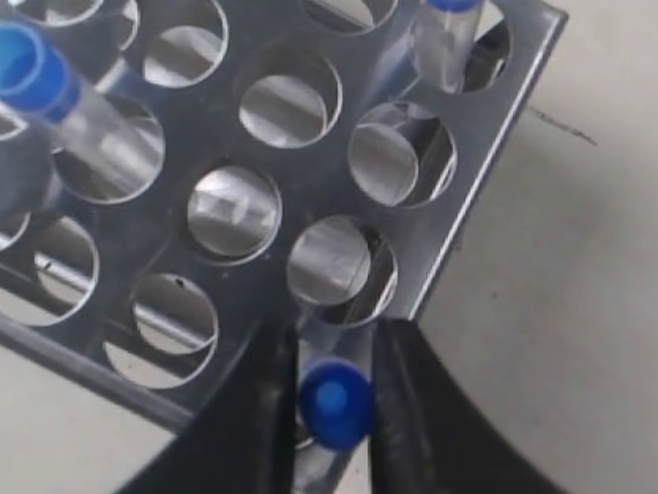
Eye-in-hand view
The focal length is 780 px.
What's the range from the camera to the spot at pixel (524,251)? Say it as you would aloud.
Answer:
Twenty-four centimetres
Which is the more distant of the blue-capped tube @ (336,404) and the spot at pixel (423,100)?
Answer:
The spot at pixel (423,100)
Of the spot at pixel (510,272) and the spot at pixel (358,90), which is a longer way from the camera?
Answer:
The spot at pixel (510,272)
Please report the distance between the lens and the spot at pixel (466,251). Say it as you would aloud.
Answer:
Twenty-four centimetres
